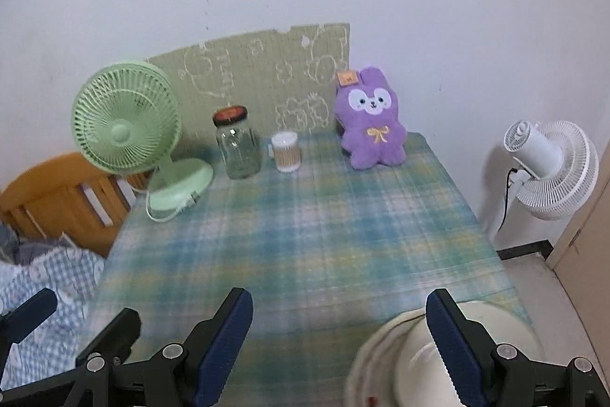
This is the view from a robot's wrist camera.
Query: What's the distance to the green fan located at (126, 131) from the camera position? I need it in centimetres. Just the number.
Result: 35.5
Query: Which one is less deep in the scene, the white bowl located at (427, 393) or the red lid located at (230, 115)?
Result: white bowl
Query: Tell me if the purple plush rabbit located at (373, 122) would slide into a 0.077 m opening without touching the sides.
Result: no
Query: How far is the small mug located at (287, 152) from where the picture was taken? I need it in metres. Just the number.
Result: 0.559
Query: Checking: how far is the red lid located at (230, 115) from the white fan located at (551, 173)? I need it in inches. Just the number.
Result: 30.0
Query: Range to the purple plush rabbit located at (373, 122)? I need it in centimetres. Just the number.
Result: 54.8
